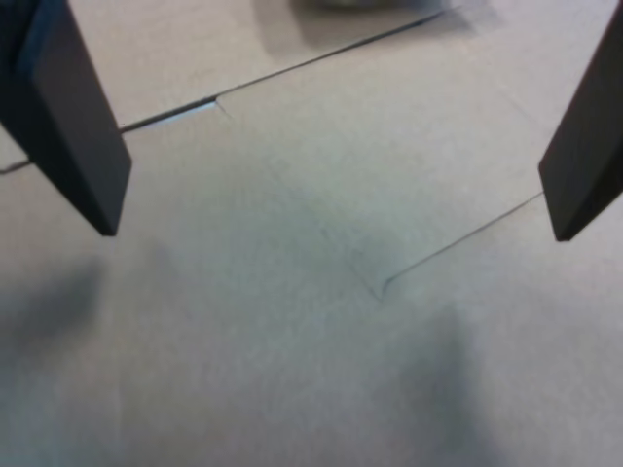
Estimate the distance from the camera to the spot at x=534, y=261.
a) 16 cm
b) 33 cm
a
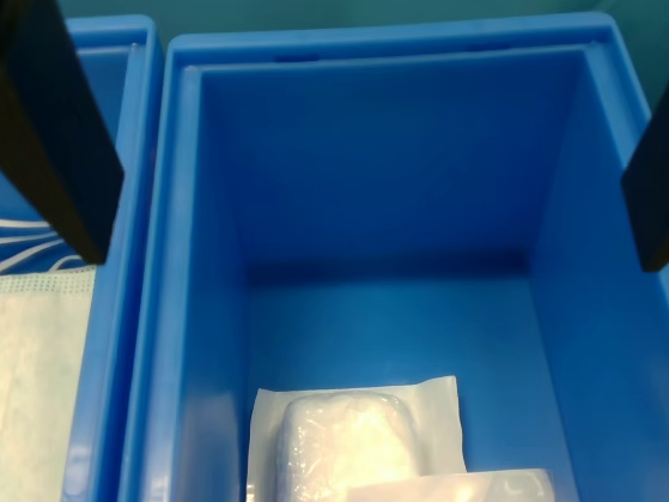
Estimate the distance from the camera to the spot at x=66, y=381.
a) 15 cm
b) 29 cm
b
